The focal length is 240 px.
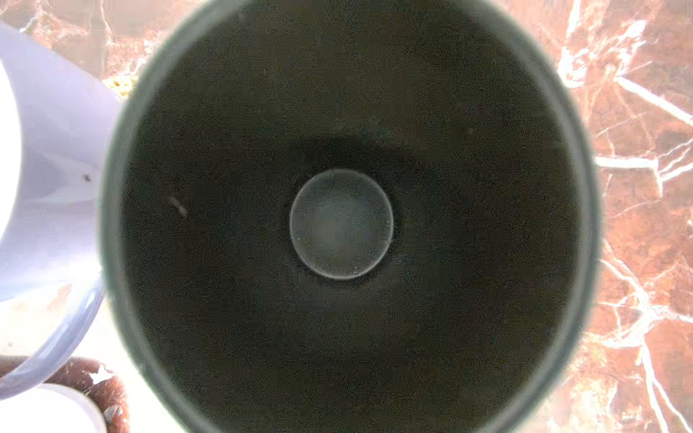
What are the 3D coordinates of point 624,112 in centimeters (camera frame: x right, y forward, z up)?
(19.0, 16.2, 6.6)

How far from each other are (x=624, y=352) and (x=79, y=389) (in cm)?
35.3

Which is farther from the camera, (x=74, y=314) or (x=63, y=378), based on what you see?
(x=63, y=378)

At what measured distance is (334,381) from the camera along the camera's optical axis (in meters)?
0.073

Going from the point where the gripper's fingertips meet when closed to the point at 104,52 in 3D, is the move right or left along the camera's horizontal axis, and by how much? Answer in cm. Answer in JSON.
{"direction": "left", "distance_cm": 13.8}

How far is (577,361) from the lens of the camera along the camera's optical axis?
6.46 inches

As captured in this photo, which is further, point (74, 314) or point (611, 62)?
point (611, 62)

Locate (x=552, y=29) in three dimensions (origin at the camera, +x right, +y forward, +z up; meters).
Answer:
(0.140, 0.158, 0.114)

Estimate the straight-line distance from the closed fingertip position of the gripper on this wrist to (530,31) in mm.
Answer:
216

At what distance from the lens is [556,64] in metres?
0.159

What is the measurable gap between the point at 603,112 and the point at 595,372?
0.532ft

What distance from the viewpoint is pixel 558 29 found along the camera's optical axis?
15.8cm

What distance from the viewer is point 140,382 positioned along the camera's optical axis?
0.152 meters

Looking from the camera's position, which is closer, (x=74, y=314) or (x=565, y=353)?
(x=565, y=353)

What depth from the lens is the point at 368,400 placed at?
6.4cm

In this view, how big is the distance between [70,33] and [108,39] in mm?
22

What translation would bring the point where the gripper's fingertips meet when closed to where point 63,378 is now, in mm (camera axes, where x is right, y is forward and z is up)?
(-167, 55, -42)

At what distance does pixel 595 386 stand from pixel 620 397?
0.063ft

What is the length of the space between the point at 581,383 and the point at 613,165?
138 millimetres

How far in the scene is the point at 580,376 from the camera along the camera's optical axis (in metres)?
0.164

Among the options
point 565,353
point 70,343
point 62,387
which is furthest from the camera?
point 62,387

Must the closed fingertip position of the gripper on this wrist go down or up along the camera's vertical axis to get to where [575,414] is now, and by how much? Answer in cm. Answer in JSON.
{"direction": "down", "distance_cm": 7.4}

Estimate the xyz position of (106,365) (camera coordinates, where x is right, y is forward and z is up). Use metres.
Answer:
(-0.142, 0.151, -0.085)

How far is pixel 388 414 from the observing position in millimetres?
58

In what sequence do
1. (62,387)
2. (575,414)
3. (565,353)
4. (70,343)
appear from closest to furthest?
(565,353) → (70,343) → (62,387) → (575,414)

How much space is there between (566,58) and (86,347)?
1.145 feet

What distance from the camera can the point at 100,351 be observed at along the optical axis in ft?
0.494
